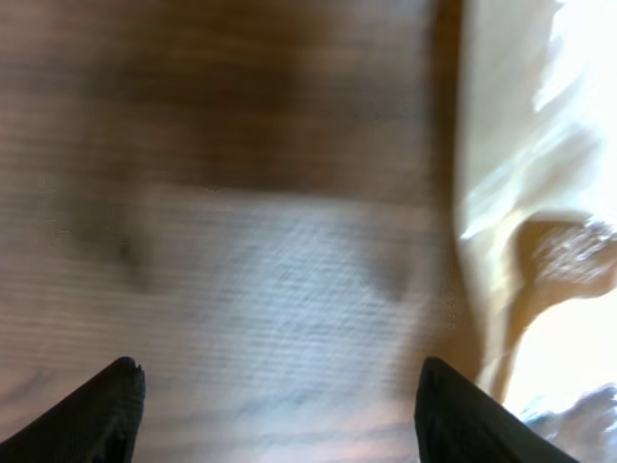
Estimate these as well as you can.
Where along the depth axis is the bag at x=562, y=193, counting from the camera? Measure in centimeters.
roughly 9.8 centimeters

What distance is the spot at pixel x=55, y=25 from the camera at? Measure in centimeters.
roughly 7.7 centimeters

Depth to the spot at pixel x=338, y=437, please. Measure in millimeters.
roughly 137 millimeters

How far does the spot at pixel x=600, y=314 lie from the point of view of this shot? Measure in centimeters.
roughly 11.5 centimeters

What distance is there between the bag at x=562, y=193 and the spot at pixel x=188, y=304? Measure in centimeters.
roughly 9.4 centimeters

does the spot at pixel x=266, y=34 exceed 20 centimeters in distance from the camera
no

